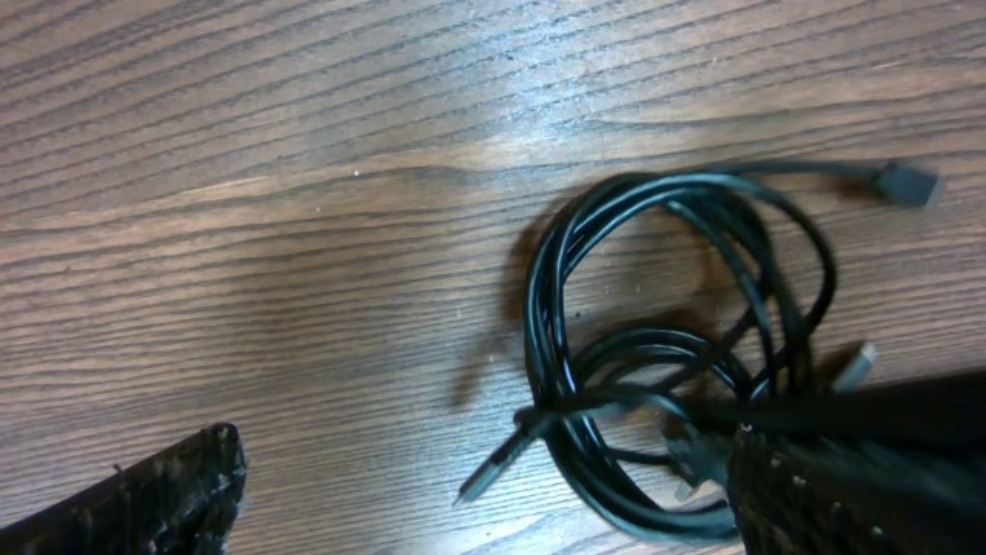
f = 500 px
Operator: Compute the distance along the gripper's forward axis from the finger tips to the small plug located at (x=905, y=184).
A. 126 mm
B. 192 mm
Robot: A. 126 mm
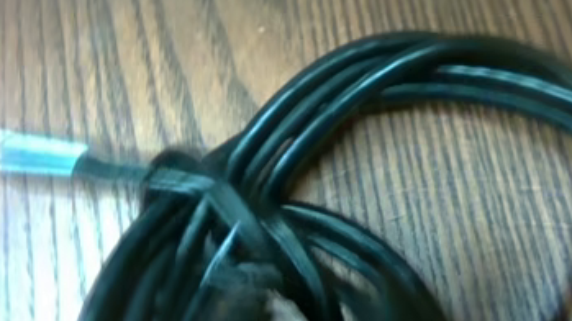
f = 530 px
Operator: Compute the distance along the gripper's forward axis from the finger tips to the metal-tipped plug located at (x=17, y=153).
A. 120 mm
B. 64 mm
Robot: B. 64 mm
